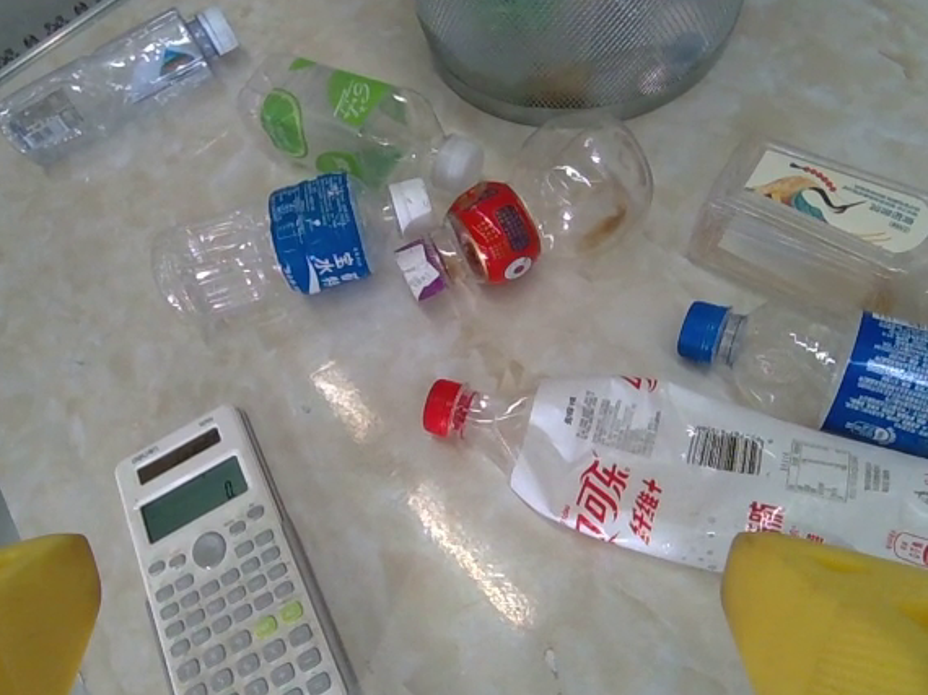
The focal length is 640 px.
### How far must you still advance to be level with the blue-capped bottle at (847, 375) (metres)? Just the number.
0.164

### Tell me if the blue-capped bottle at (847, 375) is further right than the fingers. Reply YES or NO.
YES

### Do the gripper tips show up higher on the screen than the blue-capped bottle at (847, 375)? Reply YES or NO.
NO

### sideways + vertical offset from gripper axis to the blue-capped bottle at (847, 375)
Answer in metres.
0.187 to the right; 0.064 down

